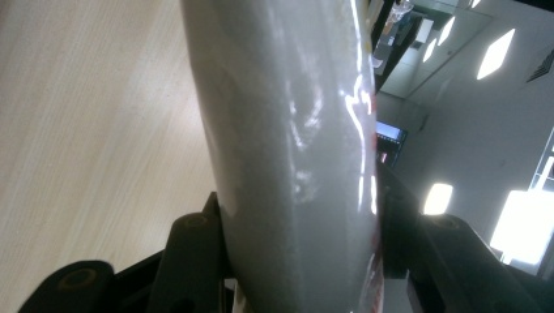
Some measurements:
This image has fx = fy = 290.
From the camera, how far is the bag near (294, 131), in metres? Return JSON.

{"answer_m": 0.059}

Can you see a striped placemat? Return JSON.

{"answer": false}

